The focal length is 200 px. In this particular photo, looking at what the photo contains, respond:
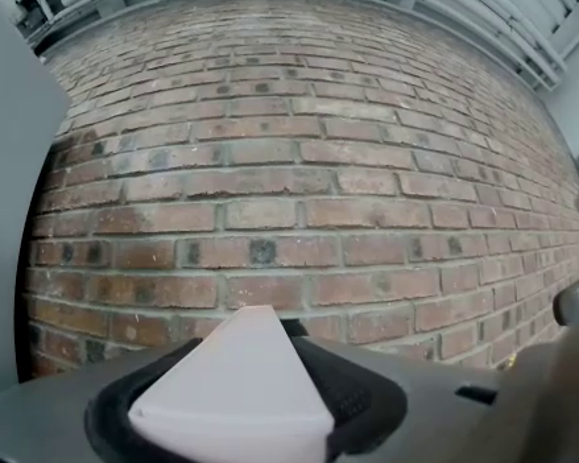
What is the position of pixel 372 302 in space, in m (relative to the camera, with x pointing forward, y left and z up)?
(0.289, -0.128, -0.104)

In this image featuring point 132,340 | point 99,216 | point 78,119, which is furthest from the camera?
point 78,119

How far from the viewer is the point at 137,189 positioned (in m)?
0.278

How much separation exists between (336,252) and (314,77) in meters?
0.403

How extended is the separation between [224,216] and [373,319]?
0.896 feet

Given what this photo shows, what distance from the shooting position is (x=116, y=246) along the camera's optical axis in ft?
0.806

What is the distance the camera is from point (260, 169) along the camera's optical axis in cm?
31.9

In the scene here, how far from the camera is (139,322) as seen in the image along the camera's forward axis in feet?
0.730

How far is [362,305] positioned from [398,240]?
0.124 metres

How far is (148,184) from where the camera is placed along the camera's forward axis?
0.283 m

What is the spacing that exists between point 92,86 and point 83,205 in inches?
17.34

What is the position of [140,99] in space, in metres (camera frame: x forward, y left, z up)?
(0.335, 0.327, 0.320)

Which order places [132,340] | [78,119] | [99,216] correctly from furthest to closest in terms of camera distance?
[78,119], [99,216], [132,340]

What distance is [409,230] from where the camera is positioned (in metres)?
0.332

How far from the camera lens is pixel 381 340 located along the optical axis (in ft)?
0.903

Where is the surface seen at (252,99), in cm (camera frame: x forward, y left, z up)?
(36.4, 6.5, 27.1)

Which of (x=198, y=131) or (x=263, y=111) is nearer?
(x=198, y=131)

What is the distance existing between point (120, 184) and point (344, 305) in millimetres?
430

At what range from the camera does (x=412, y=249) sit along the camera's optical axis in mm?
323

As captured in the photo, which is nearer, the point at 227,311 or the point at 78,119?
the point at 227,311

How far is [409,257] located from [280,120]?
0.331 m

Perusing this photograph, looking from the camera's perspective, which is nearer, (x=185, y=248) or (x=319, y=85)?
(x=185, y=248)

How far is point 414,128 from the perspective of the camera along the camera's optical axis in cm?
41.0
